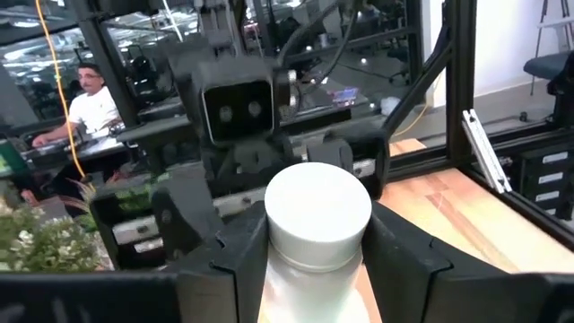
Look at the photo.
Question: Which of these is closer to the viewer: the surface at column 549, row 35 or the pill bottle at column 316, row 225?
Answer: The pill bottle at column 316, row 225 is nearer.

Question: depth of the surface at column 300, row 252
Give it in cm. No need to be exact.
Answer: About 9 cm.

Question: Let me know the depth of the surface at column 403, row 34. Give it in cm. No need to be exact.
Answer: That's 332 cm.

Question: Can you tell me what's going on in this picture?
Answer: A gripper holds a white container with a round lid in front of black robotic equipment, while a man sits at a desk in the background.

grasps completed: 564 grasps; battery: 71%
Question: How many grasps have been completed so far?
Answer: 564 grasps have been completed.

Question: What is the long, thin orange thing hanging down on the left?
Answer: It looks like an orange cable.

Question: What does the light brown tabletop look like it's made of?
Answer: Wood

